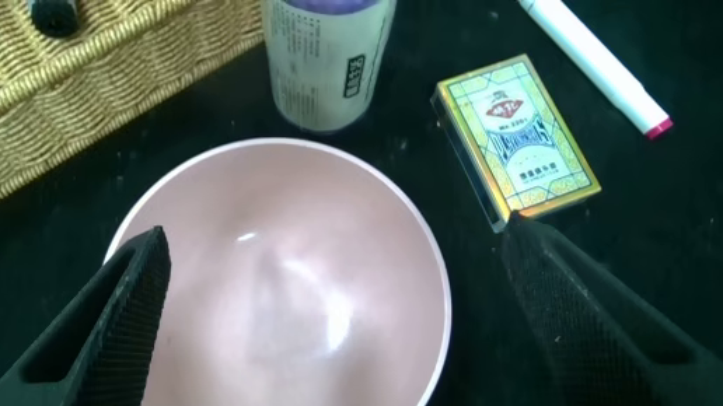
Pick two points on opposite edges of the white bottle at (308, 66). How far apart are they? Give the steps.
Physical span ≈ 5.7 cm
Opposite edges: (269, 66), (379, 66)
Span in the image = 379 − 269 = 110 px
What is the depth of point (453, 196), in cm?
27.4
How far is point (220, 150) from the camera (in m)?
0.205
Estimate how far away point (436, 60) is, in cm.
29.7
